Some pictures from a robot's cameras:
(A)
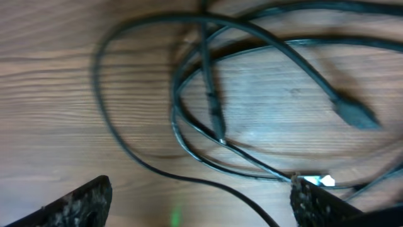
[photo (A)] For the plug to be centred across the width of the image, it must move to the left.
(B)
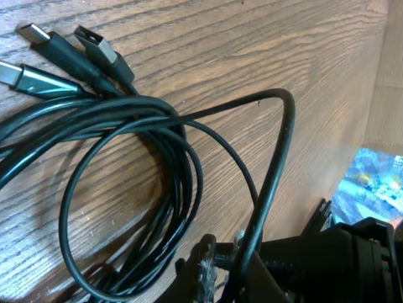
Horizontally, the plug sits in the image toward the left.
